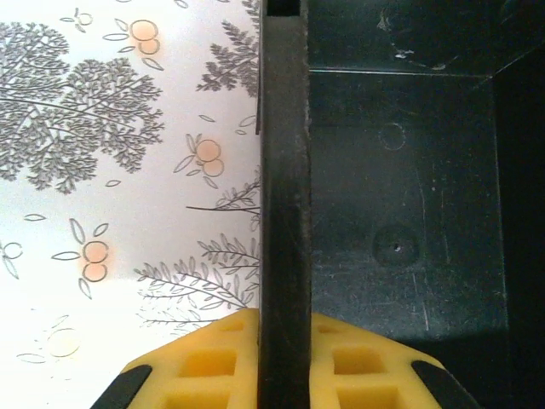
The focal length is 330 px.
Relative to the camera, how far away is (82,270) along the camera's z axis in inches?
5.21

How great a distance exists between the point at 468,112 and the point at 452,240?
0.06 meters

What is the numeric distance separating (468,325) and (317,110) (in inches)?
4.37

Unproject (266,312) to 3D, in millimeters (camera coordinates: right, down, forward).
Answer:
(-2, 20, 61)

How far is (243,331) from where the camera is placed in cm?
7.8

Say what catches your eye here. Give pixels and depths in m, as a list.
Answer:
- desk [128, 213]: 0.136 m
- black bin [400, 187]: 0.141 m

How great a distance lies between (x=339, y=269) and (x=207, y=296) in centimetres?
5.5

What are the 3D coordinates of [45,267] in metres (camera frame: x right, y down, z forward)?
(-0.092, 0.025, 0.131)

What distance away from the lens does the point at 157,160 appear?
13.9 cm

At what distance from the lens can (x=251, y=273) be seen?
139 mm

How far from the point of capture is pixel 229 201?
14.0cm

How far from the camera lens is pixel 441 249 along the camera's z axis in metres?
0.14

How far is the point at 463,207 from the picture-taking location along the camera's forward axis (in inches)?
5.58

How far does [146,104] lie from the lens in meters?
0.14

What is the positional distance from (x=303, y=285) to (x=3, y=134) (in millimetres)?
143
